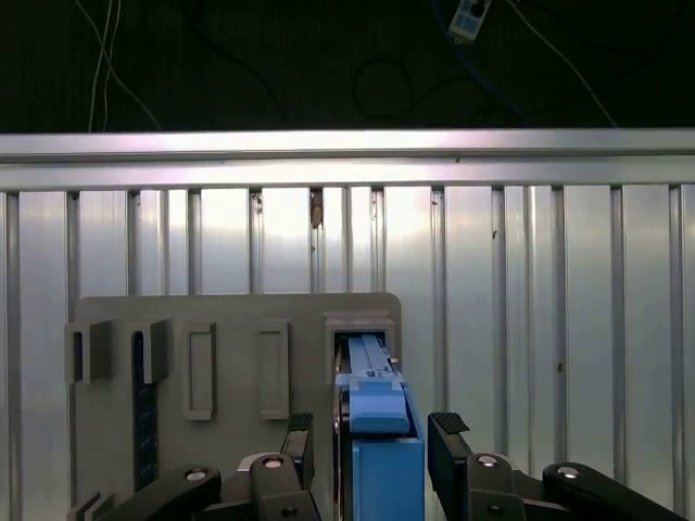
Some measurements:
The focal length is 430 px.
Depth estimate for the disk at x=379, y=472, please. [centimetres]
12 cm
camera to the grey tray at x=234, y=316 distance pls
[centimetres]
27 cm
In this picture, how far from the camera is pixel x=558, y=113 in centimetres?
109 cm
